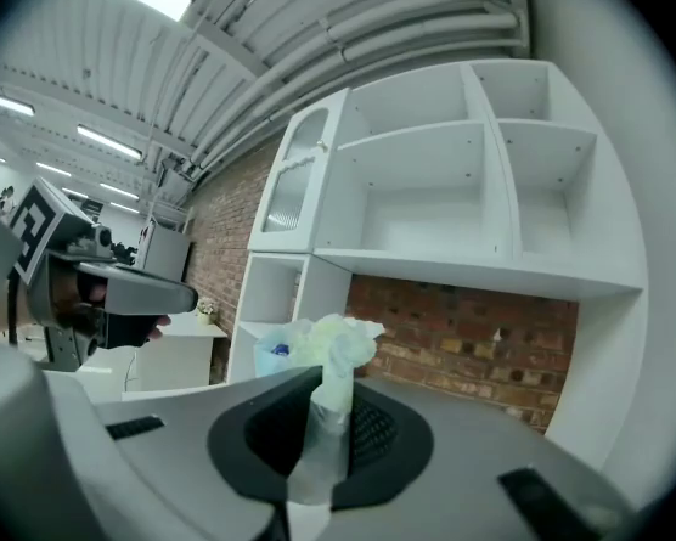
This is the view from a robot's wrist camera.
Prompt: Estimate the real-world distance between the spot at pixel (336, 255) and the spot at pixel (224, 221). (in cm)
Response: 165.5 cm

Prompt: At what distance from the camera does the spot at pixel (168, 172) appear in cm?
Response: 231.0 cm

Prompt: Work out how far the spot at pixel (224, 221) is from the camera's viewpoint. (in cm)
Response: 157.5 cm

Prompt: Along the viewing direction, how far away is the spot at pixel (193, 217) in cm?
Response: 237.1 cm

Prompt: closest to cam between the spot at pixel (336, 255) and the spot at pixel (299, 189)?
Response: the spot at pixel (336, 255)

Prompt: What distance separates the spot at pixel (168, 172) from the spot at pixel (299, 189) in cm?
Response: 374.7 cm

